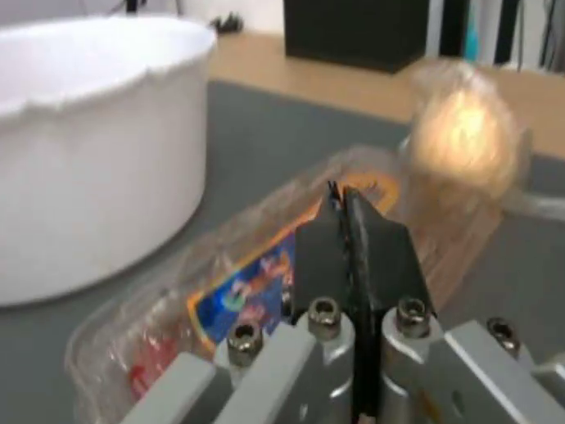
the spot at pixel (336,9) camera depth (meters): 0.578
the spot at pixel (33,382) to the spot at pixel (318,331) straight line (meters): 0.178
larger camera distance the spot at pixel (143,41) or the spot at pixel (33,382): spot at pixel (143,41)
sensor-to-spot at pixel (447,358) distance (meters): 0.076
